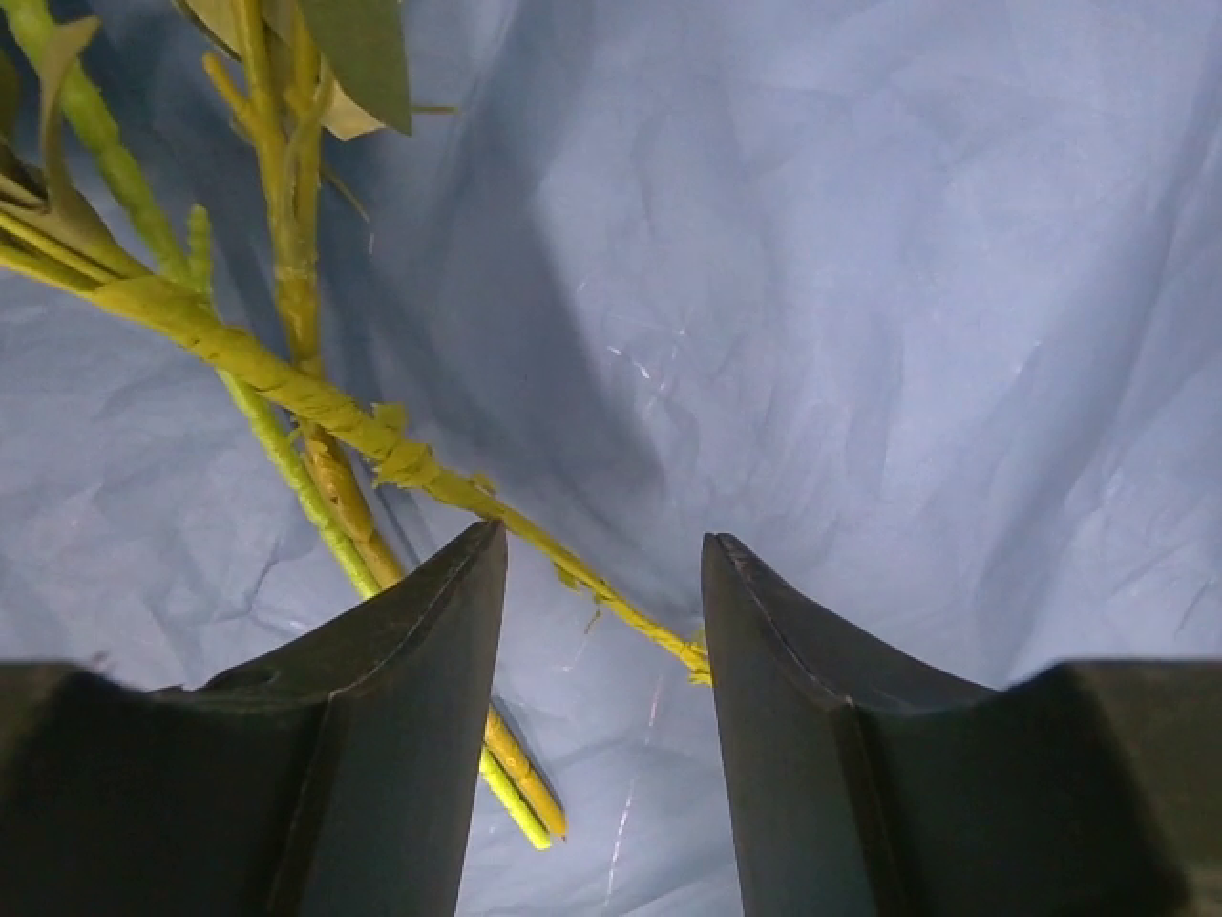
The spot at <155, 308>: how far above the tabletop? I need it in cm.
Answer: 2.8
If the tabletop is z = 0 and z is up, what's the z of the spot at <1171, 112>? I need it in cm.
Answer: 0.0
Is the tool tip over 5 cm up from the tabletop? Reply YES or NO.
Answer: NO
